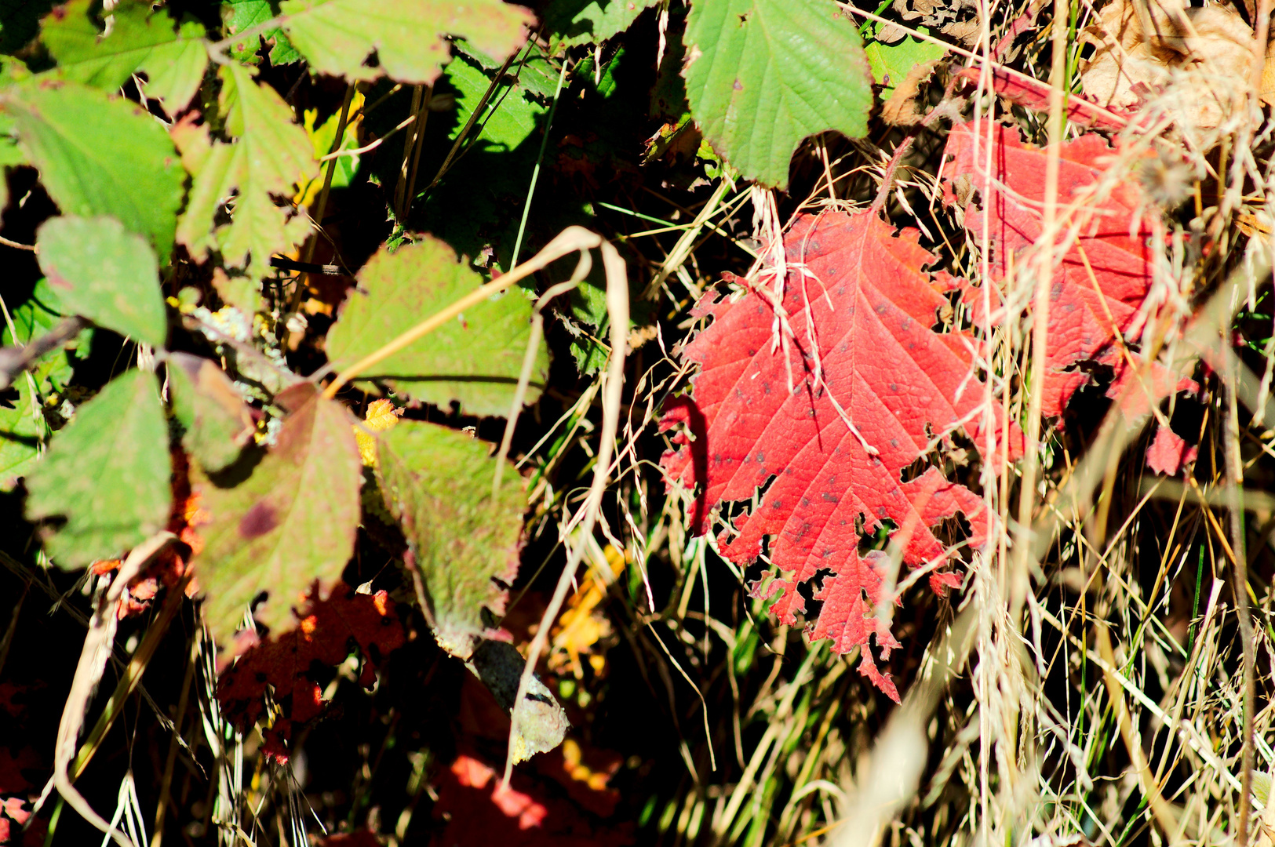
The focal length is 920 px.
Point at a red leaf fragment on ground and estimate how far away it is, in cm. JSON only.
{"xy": [814, 434], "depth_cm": 19.3}
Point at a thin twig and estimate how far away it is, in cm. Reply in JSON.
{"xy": [601, 475], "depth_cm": 15.8}
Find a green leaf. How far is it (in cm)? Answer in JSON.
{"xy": [281, 518], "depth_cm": 13.9}
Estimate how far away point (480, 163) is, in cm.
20.2
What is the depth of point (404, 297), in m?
0.154
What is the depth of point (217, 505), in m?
0.138
